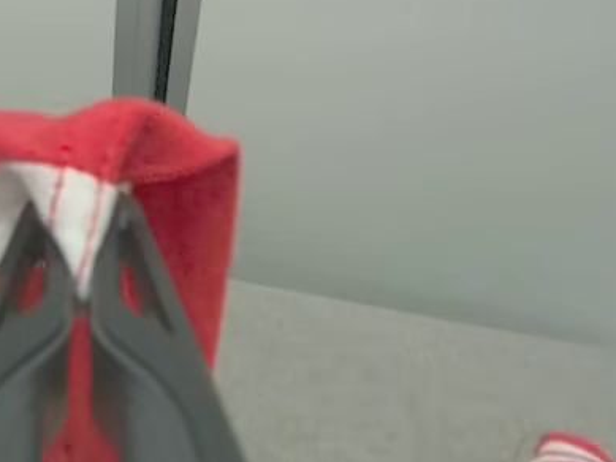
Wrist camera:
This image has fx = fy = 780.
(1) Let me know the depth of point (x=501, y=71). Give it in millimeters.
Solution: 614 mm
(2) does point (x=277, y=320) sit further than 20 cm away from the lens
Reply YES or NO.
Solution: YES
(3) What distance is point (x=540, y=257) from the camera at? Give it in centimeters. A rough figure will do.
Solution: 72 cm
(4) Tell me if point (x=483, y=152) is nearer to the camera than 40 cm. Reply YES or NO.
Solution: NO
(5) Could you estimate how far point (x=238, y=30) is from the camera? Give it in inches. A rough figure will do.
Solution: 24 in
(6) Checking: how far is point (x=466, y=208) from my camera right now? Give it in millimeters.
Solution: 695 mm
